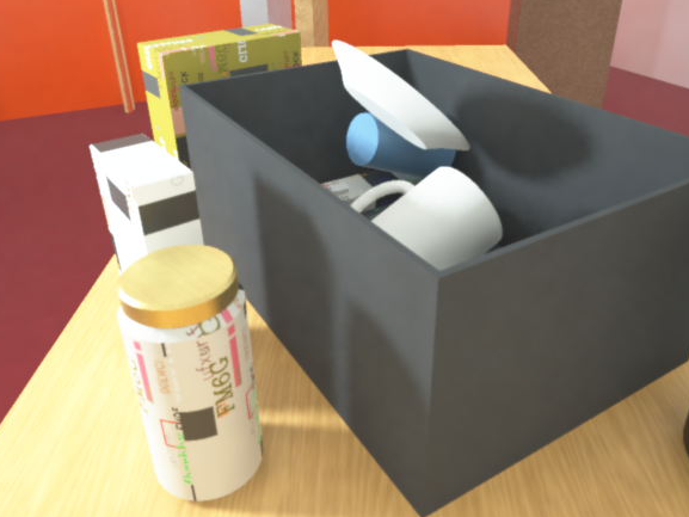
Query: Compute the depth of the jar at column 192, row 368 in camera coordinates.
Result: about 32.2 cm
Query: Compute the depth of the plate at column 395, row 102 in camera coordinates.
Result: about 47.1 cm
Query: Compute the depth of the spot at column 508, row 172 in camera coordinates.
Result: about 58.3 cm
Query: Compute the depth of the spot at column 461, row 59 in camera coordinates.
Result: about 130.8 cm
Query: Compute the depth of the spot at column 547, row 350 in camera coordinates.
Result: about 35.8 cm
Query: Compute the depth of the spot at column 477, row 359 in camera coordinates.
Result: about 32.4 cm
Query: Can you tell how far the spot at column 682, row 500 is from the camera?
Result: about 37.4 cm
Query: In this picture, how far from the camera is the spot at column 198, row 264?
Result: about 33.6 cm
